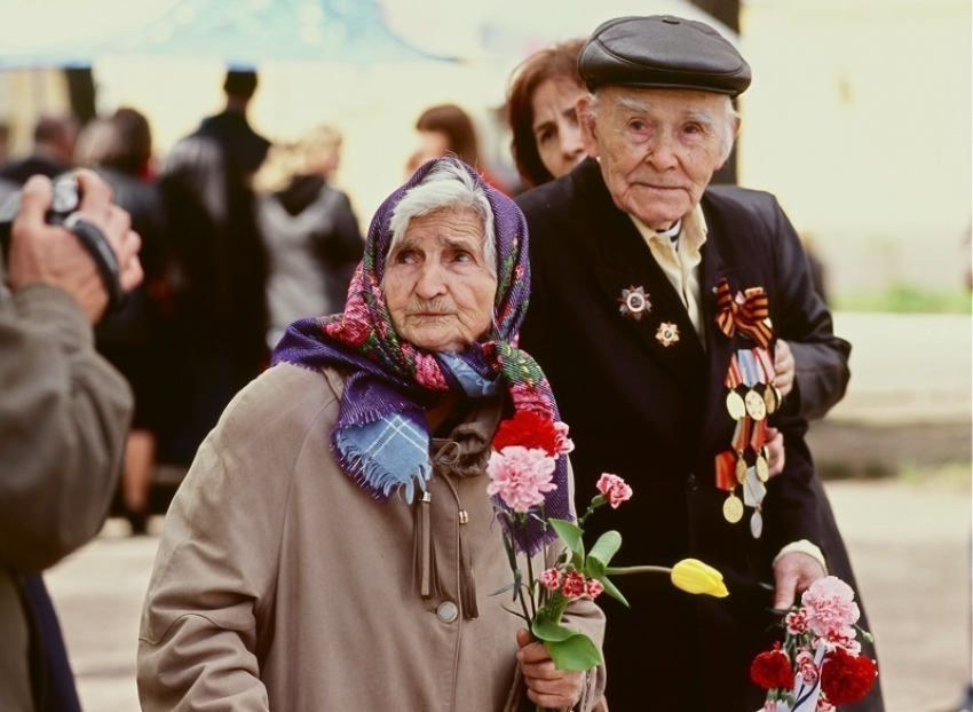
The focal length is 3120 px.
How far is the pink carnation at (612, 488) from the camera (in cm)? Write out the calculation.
Edges: (602, 473), (625, 501)
Physical size ≈ 6.1 cm
Apparent size = sqrt((625 - 602)^2 + (501 - 473)^2) = 36 px
Distance = focal length * physical size / apparent size = 3120 * 6.1 / 36 = 528.7 cm
